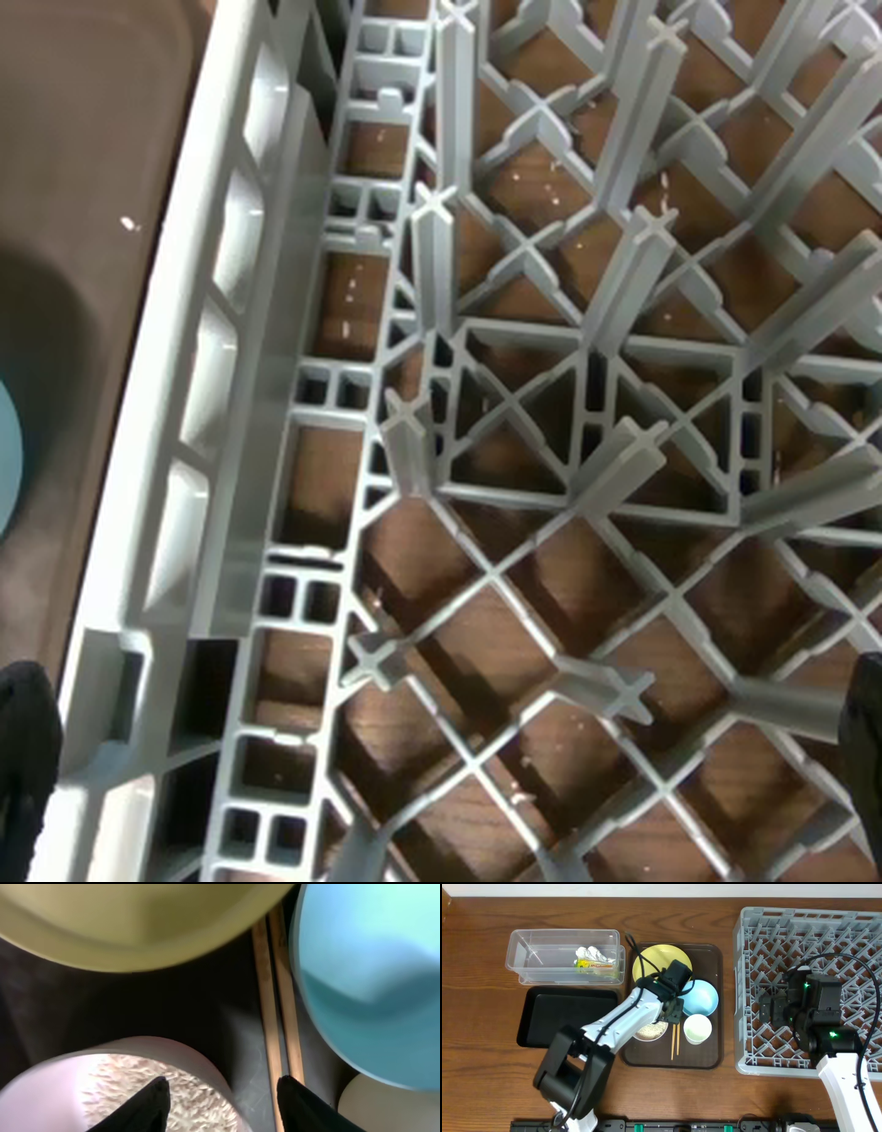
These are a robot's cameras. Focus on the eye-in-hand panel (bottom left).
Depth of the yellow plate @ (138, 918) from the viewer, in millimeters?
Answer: approximately 107 mm
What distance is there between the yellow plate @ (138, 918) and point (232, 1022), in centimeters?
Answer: approximately 7.2 cm
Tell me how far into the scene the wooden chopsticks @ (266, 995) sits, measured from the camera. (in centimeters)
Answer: approximately 12.3 cm
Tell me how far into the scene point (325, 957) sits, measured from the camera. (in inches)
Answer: approximately 4.5 in
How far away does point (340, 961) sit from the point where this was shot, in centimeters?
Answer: approximately 11.6 cm
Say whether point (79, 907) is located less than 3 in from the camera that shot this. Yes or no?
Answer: no
